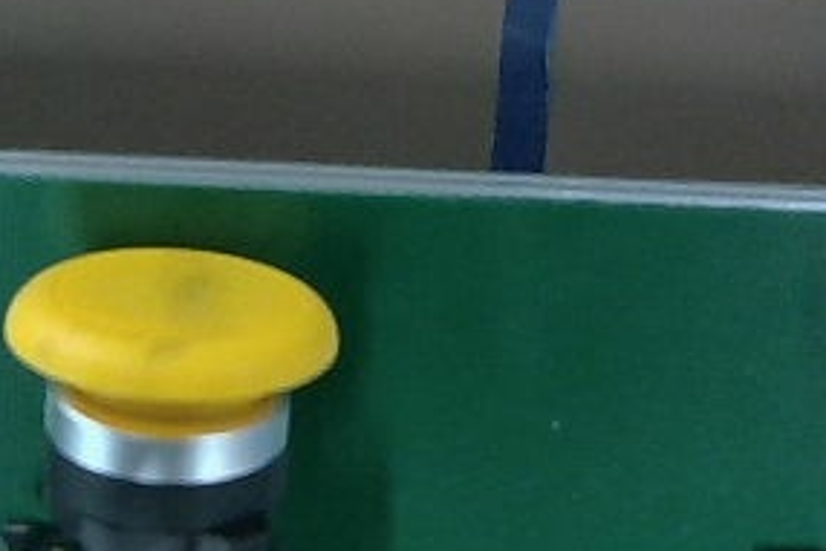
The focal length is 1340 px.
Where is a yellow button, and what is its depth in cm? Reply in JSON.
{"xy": [171, 341], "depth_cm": 16.2}
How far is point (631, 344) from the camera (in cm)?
18.6
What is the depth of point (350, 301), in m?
0.184
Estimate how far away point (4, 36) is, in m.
0.249
